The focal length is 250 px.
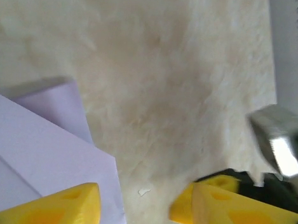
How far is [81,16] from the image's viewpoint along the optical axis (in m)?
0.19

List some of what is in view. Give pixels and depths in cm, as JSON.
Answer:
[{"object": "paper plane", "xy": [21, 147], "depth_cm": 16.2}]

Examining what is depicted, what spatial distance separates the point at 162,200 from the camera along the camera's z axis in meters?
0.27

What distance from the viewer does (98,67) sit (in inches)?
8.14

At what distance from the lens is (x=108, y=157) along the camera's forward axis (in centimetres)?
21.4

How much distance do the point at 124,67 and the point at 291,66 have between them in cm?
50.8

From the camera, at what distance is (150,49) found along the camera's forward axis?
0.25 metres

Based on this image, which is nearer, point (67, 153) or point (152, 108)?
point (67, 153)

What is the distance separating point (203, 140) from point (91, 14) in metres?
0.21

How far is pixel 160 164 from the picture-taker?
0.27 meters

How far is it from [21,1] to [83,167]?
0.416 feet

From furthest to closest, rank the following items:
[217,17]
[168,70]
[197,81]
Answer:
1. [217,17]
2. [197,81]
3. [168,70]

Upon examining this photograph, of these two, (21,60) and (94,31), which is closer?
(21,60)

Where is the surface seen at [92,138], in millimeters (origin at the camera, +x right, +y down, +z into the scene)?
(-46, 21, 203)

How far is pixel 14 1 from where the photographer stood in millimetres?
157

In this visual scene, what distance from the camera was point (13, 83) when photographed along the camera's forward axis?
0.16 m

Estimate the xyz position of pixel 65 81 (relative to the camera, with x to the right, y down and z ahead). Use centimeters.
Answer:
(-6.3, -2.3, 18.5)

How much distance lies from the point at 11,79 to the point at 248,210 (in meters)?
0.15
